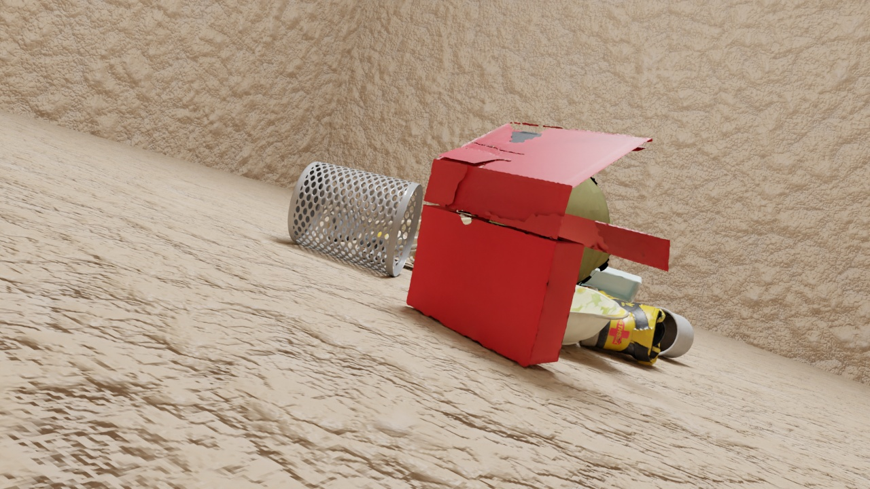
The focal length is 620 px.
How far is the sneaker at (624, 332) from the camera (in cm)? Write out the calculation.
Opposite edges: (582, 341), (655, 362)
True size parallel to the image plane ~ 12.0 cm
Size in pixels = sqrt((655 - 582)**2 + (362 - 341)**2) = 76 px
Distance = focal length * true size / size in pixels = 620 * 12.0 / 76 = 97.9 cm
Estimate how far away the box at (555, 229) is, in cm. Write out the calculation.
Opposite edges: (417, 243), (669, 243)
True size parallel to the image plane ~ 27.9 cm
Size in pixels = 669 - 417 = 252 px
Distance = focal length * true size / size in pixels = 620 * 27.9 / 252 = 68.6 cm
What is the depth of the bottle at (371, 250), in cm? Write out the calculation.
Opposite edges: (354, 248), (385, 248)
True size parallel to the image plane ~ 5.6 cm
Size in pixels = 385 - 354 = 31 px
Distance = focal length * true size / size in pixels = 620 * 5.6 / 31 = 112.0 cm
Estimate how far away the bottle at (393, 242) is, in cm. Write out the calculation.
Opposite edges: (375, 235), (415, 235)
True size parallel to the image plane ~ 8.6 cm
Size in pixels = 415 - 375 = 40 px
Distance = focal length * true size / size in pixels = 620 * 8.6 / 40 = 133.3 cm
